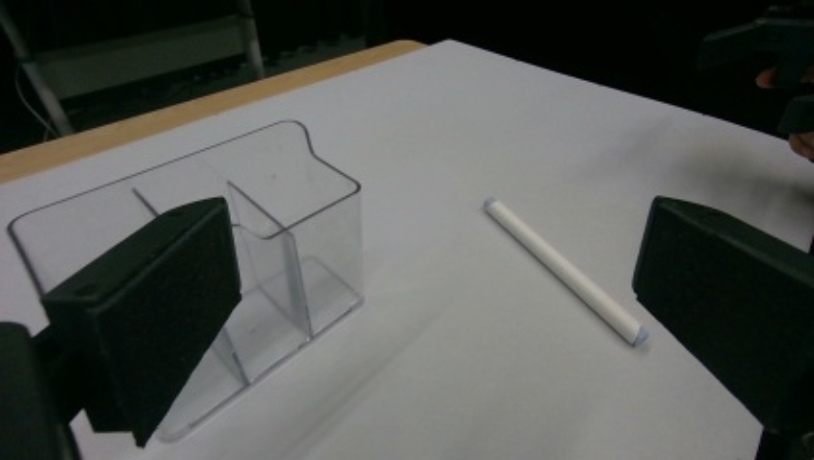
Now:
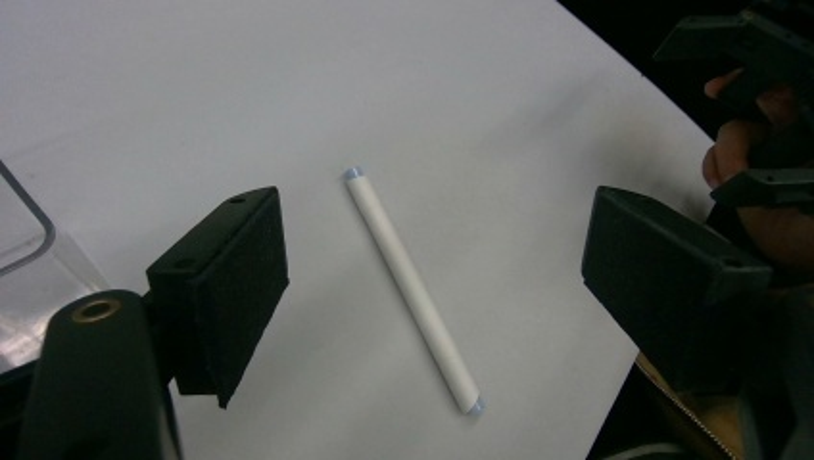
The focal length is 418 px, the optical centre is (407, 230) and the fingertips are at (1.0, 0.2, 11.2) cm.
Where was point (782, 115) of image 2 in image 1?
out of view
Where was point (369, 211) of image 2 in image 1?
[509, 221]
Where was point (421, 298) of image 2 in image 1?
[570, 270]
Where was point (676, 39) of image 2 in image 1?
[708, 49]
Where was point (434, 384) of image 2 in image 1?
[599, 327]
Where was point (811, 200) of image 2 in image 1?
out of view
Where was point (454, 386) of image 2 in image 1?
[616, 324]
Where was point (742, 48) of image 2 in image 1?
[770, 42]
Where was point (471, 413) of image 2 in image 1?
[637, 342]
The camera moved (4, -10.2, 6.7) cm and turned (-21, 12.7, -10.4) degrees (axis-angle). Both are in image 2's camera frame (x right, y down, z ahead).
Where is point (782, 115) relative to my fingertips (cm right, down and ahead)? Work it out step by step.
Match in image 1: out of view, so can't triangulate
Estimated depth ≈ 24.7 cm
Right of the camera ≈ 22.4 cm
Down from the camera ≈ -6.8 cm
From the fingertips = (right, down, depth) − fingertips = (22.4, -6.8, 24.7) − (1.0, 0.2, 11.2) = (21.4, -7.0, 13.5) cm
Would closing now pinch that exact spot? no
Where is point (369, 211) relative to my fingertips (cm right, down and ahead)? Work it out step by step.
Match in image 1: (509, 221)
Lens distortion: small
Without the rotation = (509, 221) rotated by (21, -12.7, 10.4) degrees = (432, 74)
Parallax in y = 74 − 211 = -137 px
Pixels from centre = 74 − 230 = -156 px
Depth = (focal length × move down − pixels from centre × move ahead) / parallax = (418 × (-10.2) − (-156) × 6.7) / (-137) = (-4263.6 − (-1045.2)) / (-137) = -3218.4 / (-137) = 23.5 cm
Right of the camera = (x − centre x) × depth / focal length = (369 − 407) × 23.5 / 418 = -2.1 cm
Down from the camera = (y − centre y) × depth / focal length = (211 − 230) × 23.5 / 418 = -1.1 cm
From the fingertips = (right, down, depth) − fingertips = (-2.1, -1.1, 23.5) − (1.0, 0.2, 11.2) = (-3.1, -1.3, 12.3) cm
Would closing now pinch that exact spot? no
